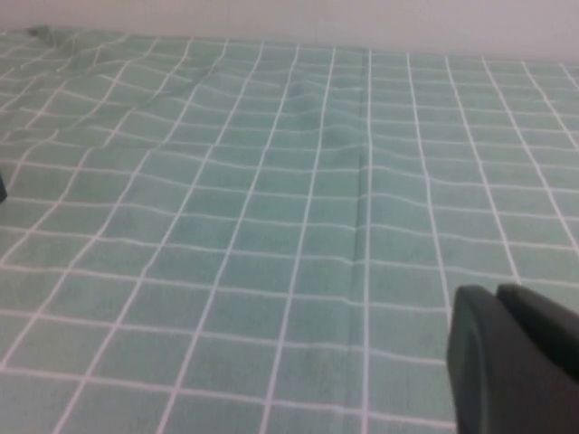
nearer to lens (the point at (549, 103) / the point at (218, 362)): The point at (218, 362)
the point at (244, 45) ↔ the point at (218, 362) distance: 50.5 cm
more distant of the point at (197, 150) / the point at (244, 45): The point at (244, 45)
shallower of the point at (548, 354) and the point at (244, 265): The point at (548, 354)
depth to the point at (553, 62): 67.0 cm
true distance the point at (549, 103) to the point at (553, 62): 13.1 cm
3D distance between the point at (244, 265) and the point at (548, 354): 29.4 cm
